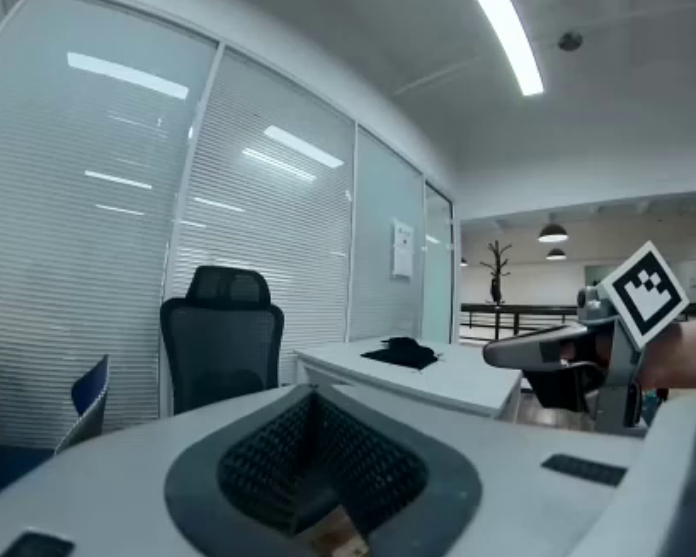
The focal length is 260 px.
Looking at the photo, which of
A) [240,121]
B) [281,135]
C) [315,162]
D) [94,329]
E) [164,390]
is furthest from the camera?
[315,162]

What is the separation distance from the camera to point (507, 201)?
2878mm

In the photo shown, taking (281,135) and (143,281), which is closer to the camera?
(143,281)

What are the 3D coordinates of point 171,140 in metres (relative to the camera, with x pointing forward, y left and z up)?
(0.899, 0.787, 0.622)

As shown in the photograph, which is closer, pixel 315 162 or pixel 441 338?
pixel 315 162

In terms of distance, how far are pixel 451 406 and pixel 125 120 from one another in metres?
1.70

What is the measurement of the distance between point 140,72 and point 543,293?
4.89 m

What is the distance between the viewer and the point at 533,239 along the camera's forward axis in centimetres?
356.5

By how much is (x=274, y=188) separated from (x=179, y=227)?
0.56 meters

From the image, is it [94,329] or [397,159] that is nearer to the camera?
[94,329]

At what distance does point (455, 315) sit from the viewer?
3106 millimetres

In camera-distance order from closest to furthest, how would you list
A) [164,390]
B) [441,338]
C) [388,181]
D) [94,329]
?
[94,329]
[164,390]
[388,181]
[441,338]

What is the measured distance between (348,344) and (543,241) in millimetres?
3724

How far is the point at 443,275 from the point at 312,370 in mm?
2117

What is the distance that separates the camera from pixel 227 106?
108.1 centimetres

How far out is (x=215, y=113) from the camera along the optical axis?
103.8 cm

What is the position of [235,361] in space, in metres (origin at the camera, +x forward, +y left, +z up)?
(0.971, 0.452, -0.350)

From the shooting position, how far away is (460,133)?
329.7 cm

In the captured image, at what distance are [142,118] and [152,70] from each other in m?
0.28

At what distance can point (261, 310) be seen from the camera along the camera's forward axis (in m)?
1.11

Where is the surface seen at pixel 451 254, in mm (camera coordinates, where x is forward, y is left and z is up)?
(3164, -1309, 288)

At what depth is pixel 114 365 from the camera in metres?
0.76

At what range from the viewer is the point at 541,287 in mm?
3496
